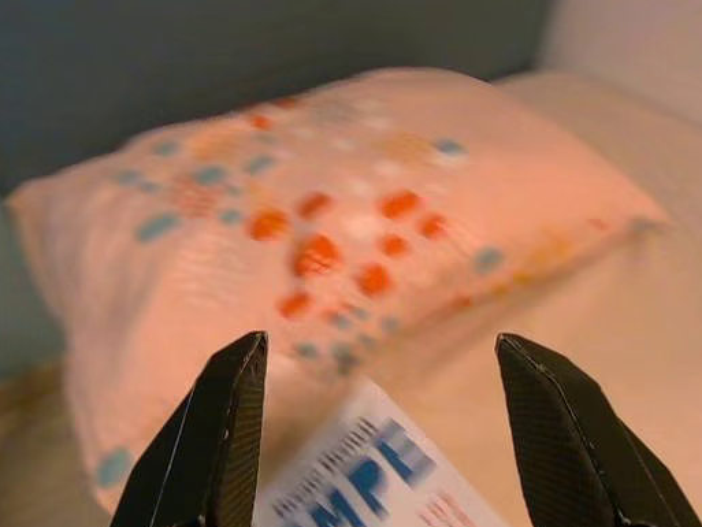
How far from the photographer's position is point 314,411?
1.475 ft

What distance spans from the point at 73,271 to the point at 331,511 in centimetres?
30.3

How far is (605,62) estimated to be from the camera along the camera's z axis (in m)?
0.933

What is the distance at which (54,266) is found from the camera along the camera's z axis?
0.532m

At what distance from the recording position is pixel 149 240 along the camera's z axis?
1.562ft

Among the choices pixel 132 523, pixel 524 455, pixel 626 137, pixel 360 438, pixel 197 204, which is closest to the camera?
pixel 132 523

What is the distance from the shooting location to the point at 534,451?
0.314 feet

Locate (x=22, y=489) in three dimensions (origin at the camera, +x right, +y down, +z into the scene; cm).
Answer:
(-51.7, 35.5, 86.7)

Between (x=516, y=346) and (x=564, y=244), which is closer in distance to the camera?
(x=516, y=346)

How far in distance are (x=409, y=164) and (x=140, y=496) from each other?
480 mm

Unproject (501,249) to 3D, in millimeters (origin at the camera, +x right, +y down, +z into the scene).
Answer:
(138, -12, 520)

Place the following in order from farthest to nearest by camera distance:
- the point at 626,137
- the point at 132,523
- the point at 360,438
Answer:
the point at 626,137 → the point at 360,438 → the point at 132,523

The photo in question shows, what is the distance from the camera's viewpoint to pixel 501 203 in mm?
528

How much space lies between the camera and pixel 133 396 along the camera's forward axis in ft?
1.381

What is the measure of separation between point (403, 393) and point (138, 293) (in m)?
0.241

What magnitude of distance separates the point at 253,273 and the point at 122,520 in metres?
0.397

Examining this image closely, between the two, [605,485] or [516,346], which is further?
[516,346]

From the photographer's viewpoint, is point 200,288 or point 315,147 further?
point 315,147

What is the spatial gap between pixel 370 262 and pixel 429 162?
0.123 m

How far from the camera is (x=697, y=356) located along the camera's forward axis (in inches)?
21.03

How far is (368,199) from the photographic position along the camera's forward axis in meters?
0.498

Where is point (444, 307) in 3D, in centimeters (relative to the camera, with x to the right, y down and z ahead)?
(8.5, 4.0, 51.8)
